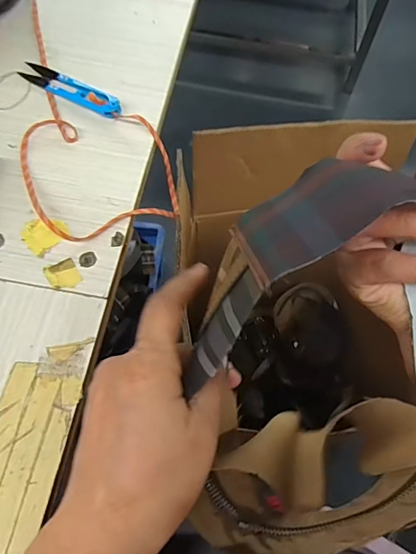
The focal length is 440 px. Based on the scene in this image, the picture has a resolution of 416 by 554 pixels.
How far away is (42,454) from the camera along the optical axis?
261 millimetres

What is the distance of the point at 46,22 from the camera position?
428mm

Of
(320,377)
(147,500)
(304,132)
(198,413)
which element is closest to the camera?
(147,500)

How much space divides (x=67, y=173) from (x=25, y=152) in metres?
0.04

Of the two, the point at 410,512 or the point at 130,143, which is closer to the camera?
the point at 410,512

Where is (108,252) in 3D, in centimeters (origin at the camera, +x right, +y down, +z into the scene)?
(-7.3, -1.8, 32.3)

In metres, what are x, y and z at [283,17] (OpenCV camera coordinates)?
(0.309, -1.062, 1.820)

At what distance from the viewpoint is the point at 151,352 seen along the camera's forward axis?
0.713 feet

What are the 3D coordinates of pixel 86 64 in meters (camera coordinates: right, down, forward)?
(-0.111, -0.194, 0.408)

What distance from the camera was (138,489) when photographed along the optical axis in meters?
0.19

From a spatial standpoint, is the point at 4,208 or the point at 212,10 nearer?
the point at 4,208

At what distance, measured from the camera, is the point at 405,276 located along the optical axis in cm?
23.4

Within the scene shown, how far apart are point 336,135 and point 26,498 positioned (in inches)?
23.79

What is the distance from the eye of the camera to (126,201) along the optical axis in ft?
1.13

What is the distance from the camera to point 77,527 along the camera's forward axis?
0.19 meters

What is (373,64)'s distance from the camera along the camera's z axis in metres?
1.73

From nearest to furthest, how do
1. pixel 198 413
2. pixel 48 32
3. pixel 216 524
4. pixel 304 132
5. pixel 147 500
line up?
1. pixel 147 500
2. pixel 198 413
3. pixel 216 524
4. pixel 48 32
5. pixel 304 132

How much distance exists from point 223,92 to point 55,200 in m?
1.38

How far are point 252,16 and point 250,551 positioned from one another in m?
2.06

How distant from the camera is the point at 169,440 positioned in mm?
203

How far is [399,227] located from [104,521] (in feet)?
0.64

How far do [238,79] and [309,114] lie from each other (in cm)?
39.2
